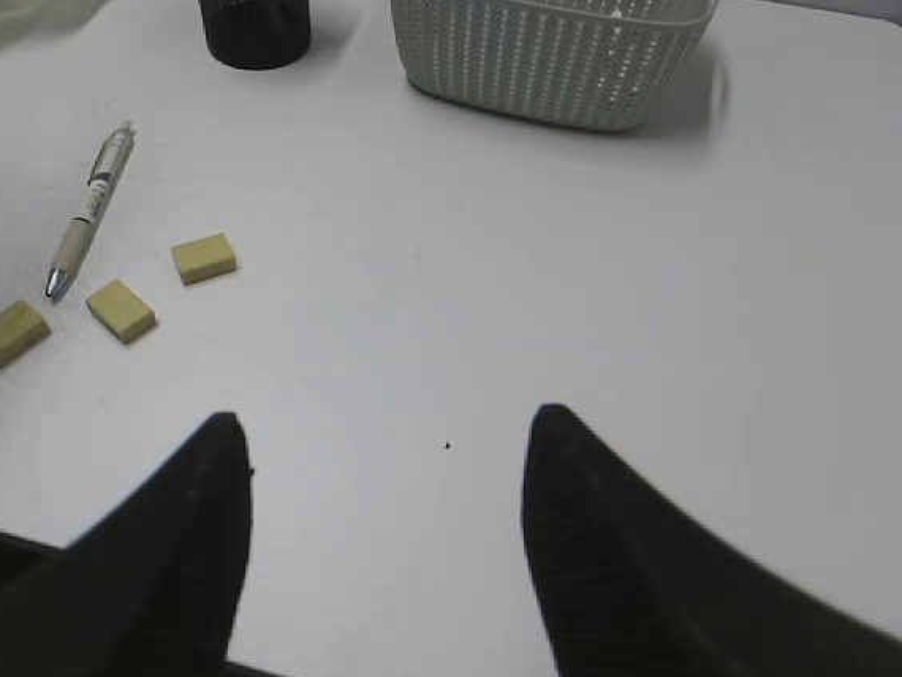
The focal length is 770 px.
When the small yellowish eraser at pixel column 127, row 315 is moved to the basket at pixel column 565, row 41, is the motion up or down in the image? up
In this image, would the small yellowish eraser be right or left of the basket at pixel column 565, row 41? left
